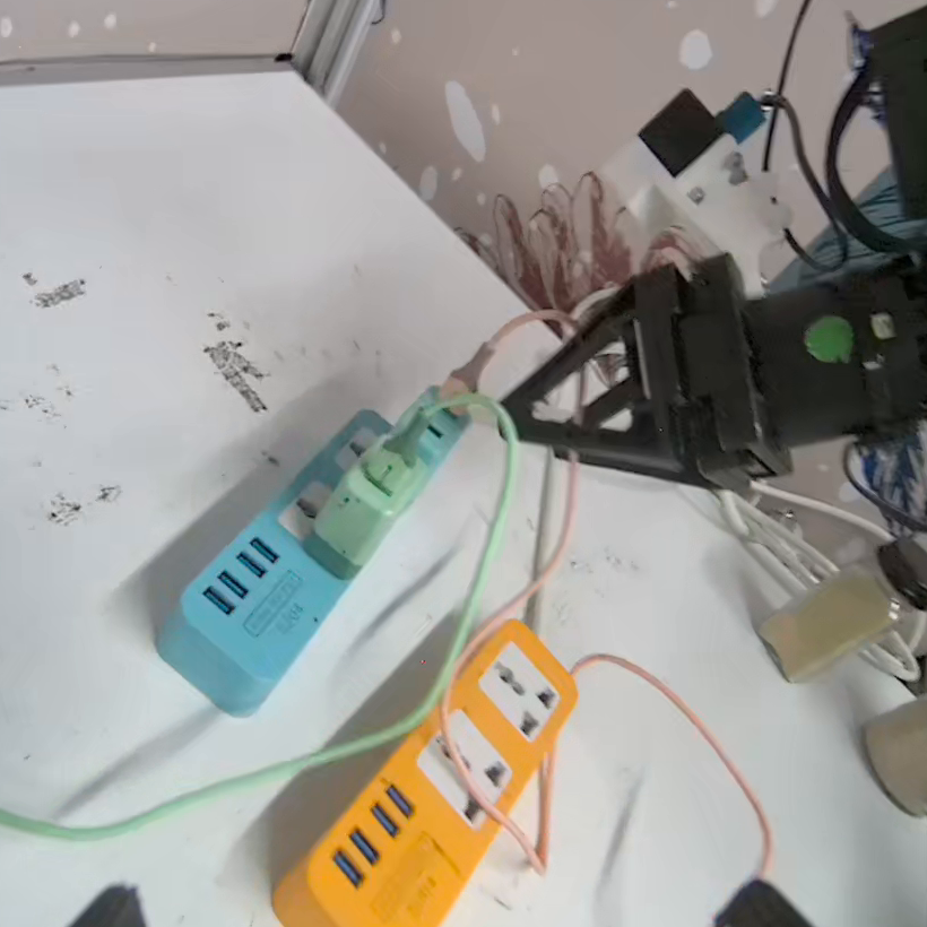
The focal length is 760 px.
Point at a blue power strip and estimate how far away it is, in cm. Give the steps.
Pixel: (250, 614)
Edge pixels: (250, 522), (342, 594)
Size in the image = sqrt((342 - 250)^2 + (594 - 522)^2) = 117 px
Physical size: about 4.7 cm
Depth = focal length * physical size / size in the image = 760 * 4.7 / 117 = 30.5 cm
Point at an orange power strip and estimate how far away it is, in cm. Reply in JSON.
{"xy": [363, 901], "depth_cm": 25.6}
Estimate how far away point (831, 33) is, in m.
0.51
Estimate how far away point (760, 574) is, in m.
0.57
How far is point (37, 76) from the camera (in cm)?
47.3
